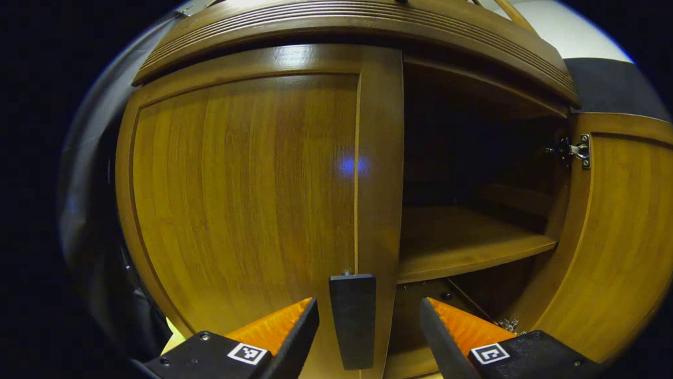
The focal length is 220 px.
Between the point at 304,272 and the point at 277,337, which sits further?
the point at 304,272

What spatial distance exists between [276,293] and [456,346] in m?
0.157

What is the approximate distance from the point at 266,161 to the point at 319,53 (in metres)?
0.103

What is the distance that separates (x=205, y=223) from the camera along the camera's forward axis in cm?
15.8

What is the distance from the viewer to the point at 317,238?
0.162m

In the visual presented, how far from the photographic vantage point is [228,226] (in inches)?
6.25

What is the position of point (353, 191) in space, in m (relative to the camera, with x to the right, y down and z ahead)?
(0.012, 0.001, 0.156)

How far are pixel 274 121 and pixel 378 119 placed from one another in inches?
2.95

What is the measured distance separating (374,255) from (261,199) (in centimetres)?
10.0

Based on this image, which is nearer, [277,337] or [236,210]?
[277,337]

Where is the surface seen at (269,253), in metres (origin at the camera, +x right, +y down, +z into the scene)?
(-0.057, 0.058, 0.163)

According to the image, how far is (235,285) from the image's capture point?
0.168 m

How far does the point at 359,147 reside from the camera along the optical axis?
0.483 ft

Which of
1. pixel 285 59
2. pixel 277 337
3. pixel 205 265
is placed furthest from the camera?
pixel 205 265

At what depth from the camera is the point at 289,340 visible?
0.273ft

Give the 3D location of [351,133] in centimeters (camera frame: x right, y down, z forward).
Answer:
(1.0, -4.6, 14.9)

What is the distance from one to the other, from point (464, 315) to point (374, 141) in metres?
0.147

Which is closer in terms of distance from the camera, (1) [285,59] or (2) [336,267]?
(1) [285,59]

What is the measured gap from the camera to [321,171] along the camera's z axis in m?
0.154

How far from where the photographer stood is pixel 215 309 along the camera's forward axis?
6.87 inches

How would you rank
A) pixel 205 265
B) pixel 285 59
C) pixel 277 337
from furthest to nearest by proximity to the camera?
1. pixel 205 265
2. pixel 285 59
3. pixel 277 337

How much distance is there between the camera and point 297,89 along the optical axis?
0.141 m

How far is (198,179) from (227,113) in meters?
0.064
